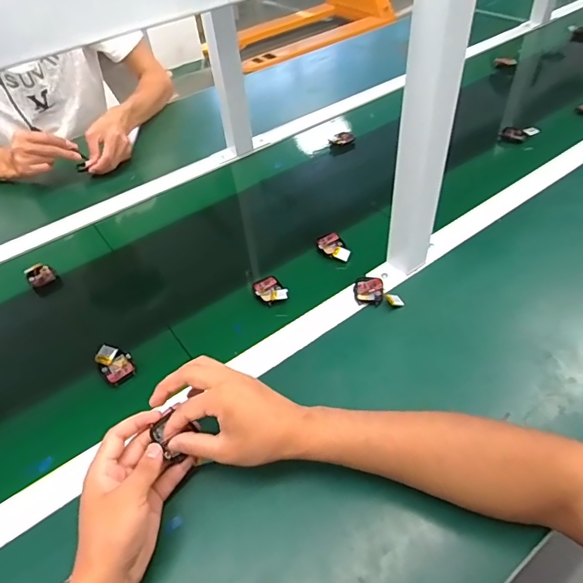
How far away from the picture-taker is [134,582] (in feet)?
1.20

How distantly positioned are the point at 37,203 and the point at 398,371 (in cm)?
72.5

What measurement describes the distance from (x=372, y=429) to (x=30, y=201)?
30.29 inches

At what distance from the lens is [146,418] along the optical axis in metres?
0.42

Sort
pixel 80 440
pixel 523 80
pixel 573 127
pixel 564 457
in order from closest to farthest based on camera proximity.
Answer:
pixel 564 457, pixel 80 440, pixel 573 127, pixel 523 80

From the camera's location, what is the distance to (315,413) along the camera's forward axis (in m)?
0.41

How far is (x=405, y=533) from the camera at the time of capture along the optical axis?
40.2cm

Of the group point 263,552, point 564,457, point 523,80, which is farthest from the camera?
point 523,80

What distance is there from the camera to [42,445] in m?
0.53

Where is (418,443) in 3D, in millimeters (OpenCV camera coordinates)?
(109, 130, 385)

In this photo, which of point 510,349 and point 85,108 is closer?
point 510,349

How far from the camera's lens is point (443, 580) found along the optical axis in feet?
1.24

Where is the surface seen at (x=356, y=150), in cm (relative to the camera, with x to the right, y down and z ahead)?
(12.2, -26.3, 84.2)

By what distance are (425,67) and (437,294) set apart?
28.6 cm

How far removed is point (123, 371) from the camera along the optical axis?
533 mm

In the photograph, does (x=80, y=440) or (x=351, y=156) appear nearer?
(x=80, y=440)

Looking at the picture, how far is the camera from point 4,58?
0.26 m

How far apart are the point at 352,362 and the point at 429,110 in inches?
11.32

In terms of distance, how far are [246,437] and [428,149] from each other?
34.7cm

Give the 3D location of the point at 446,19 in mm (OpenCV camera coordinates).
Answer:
(135, -238, 392)

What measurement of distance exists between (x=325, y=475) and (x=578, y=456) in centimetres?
21.4

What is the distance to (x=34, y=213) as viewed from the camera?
84.0 cm

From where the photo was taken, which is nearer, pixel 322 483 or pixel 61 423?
pixel 322 483
